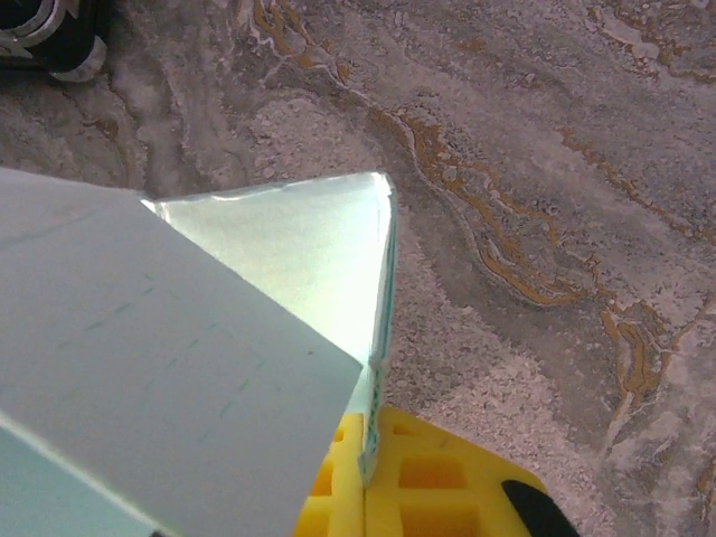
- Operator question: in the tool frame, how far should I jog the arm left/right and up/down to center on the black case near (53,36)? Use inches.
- 3.8 inches left, 3.2 inches up.
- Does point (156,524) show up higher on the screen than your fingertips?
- No.
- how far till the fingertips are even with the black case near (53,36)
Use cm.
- 8.6 centimeters.
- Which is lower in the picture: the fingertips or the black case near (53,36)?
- The fingertips.
